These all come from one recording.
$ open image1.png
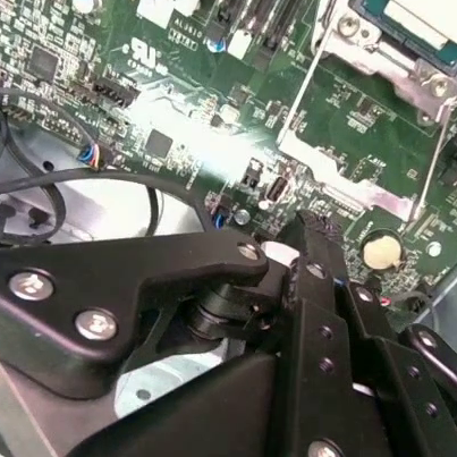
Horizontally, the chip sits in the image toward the left.
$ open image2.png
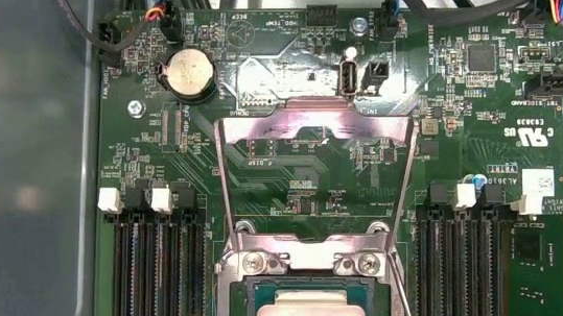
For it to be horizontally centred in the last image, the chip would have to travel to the left.
